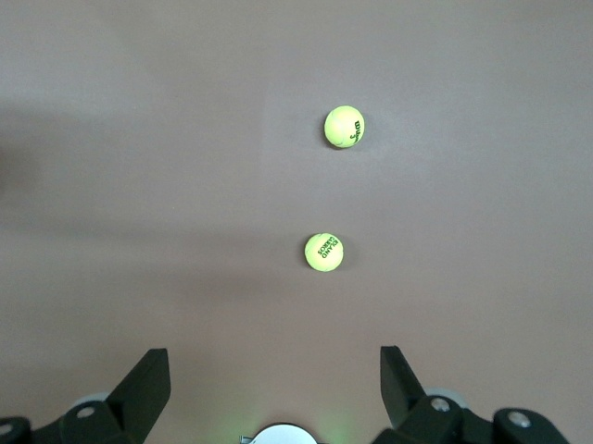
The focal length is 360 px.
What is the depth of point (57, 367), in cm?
71.7
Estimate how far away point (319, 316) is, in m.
0.696
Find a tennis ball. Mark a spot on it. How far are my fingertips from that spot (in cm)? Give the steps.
Where the fingertips would meet: at (275, 353), depth ≈ 16.4 cm
Tennis ball: at (345, 122), depth ≈ 58.5 cm
Ahead = object depth - fingertip depth = 58.5 - 16.4 = 42.1 cm
Right of the fingertips ≈ 8.6 cm
Down from the fingertips ≈ -22.5 cm
Distance = √(ahead² + right² + down²) = √(42.1² + 8.6² + (-22.5)²) = 48.5 cm
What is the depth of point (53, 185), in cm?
66.3
